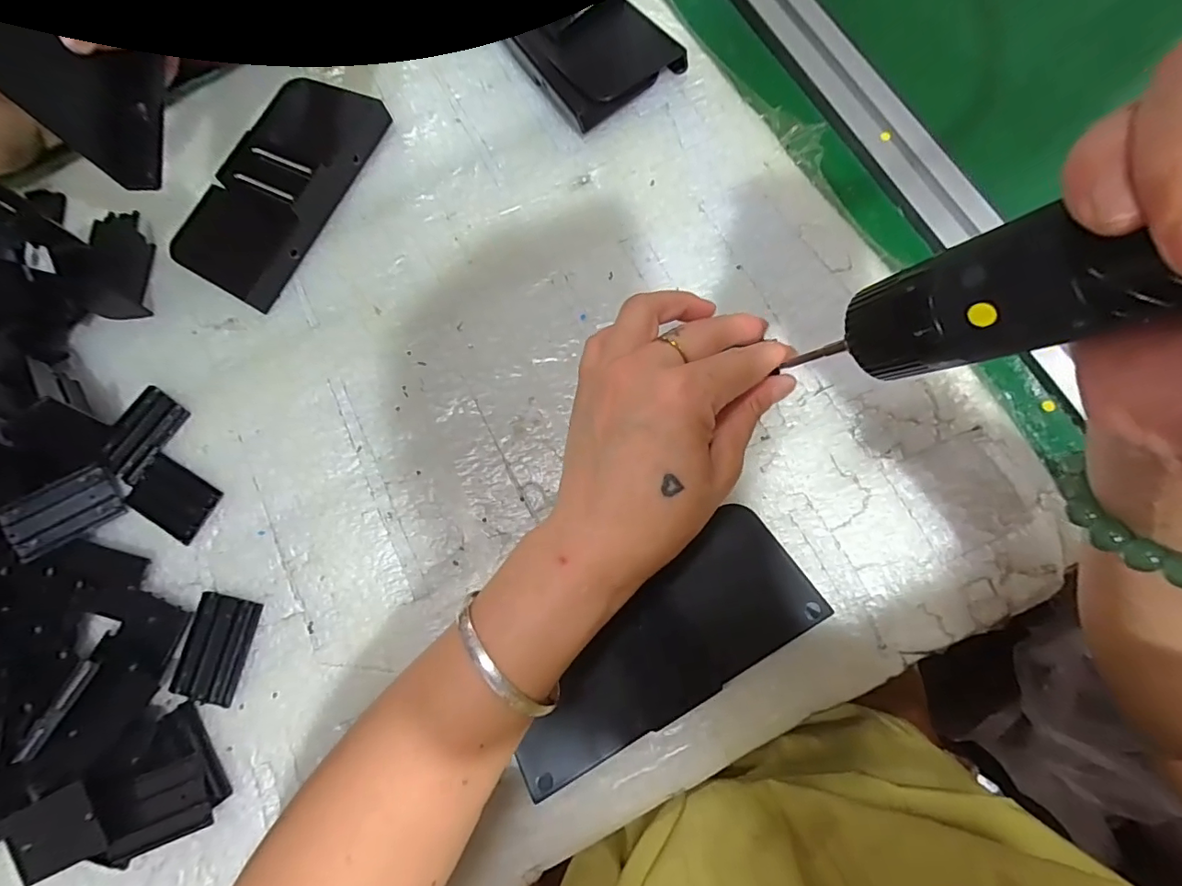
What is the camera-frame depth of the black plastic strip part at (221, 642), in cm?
28.3
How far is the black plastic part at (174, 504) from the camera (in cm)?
30.9
